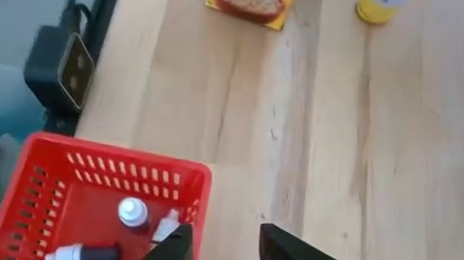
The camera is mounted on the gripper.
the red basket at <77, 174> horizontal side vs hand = Left
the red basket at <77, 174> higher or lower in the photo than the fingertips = Higher
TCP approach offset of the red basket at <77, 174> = 12.5 cm
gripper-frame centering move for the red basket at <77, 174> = 9.2 cm left; 2.3 cm down
